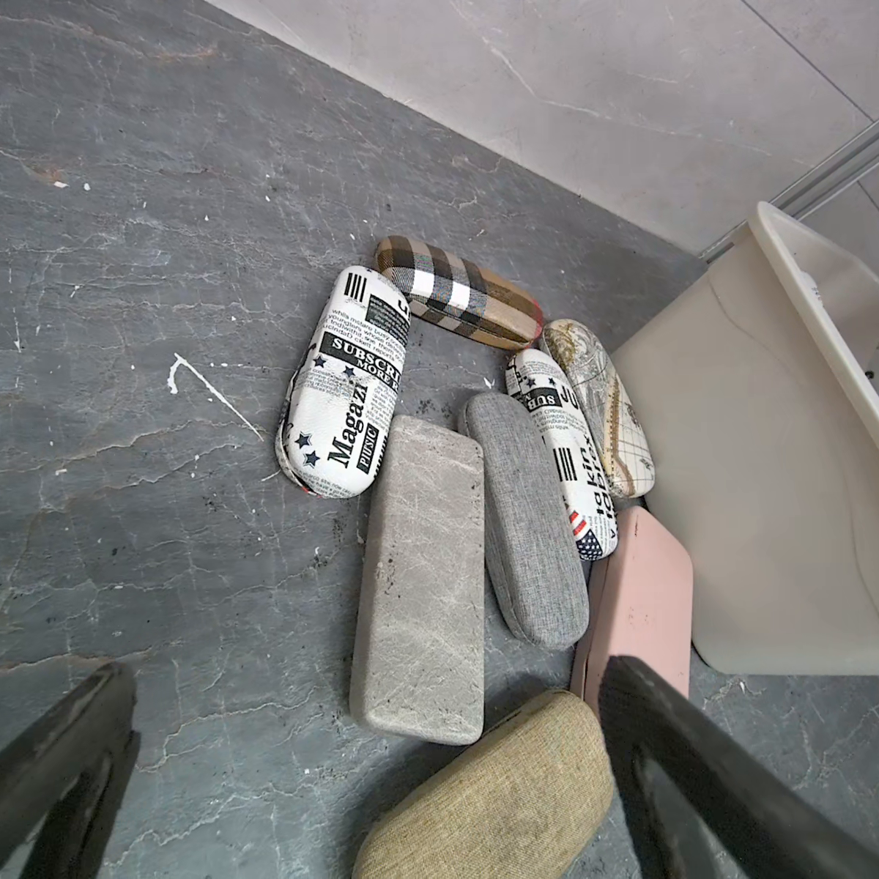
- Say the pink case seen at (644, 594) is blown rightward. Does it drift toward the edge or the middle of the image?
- the edge
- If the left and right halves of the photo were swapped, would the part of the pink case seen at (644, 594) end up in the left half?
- yes
